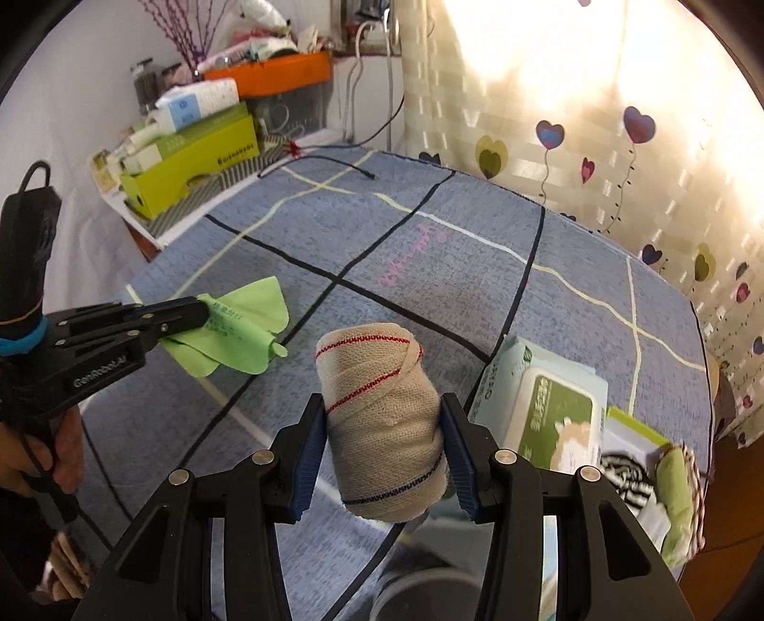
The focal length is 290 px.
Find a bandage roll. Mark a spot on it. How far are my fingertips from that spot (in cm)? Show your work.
Where the fingertips would meet: at (383, 405), depth: about 12.9 cm
Bandage roll: at (383, 404), depth: about 9.9 cm
Ahead = object depth - fingertip depth = 9.9 - 12.9 = -3.0 cm
Right of the fingertips: about 0.0 cm
Down from the fingertips: about -0.9 cm
Distance = sqrt(ahead^2 + right^2 + down^2) = sqrt((-3.0)^2 + 0.0^2 + (-0.9)^2) = 3.1 cm
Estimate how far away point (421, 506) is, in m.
0.097
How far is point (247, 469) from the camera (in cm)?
7.0
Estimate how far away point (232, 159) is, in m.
0.469
